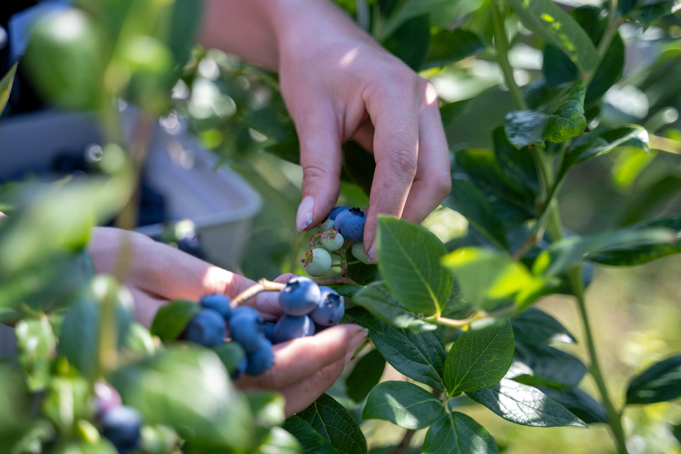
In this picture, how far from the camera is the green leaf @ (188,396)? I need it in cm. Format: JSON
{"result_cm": 18.9}
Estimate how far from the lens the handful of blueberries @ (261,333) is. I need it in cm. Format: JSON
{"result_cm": 24.3}
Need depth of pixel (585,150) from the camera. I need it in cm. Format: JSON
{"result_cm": 33.4}
